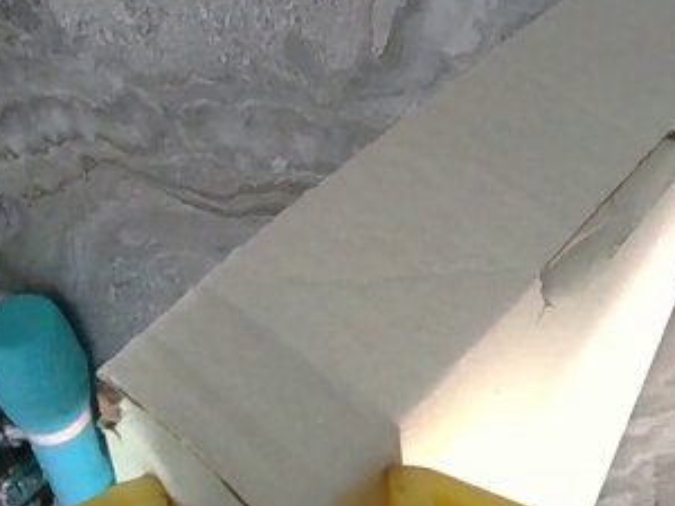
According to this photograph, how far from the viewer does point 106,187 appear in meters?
0.322

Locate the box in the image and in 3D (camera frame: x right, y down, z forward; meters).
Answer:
[500, 255], at (0.019, 0.000, 0.106)

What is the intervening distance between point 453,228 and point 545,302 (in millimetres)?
15

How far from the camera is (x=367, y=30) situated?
20.8 centimetres

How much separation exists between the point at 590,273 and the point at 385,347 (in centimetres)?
3.8

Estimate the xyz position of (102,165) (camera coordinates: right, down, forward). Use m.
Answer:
(-0.086, -0.032, 0.315)

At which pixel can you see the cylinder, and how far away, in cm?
(39, 378), 38.6 cm

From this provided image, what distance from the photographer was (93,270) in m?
0.368

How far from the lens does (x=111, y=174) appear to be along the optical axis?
31.4 centimetres

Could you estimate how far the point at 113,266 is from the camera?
354 millimetres

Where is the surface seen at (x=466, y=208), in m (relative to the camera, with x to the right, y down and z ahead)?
(0.016, -0.006, 0.110)

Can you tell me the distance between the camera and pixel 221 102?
0.837 ft

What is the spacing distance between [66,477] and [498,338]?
0.391 m

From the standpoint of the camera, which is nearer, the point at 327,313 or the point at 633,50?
the point at 327,313

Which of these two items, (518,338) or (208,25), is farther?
(208,25)

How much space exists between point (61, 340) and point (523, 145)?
12.40 inches

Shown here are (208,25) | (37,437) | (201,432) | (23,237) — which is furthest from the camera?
(37,437)

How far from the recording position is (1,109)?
0.334 meters

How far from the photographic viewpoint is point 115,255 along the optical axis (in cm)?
34.8
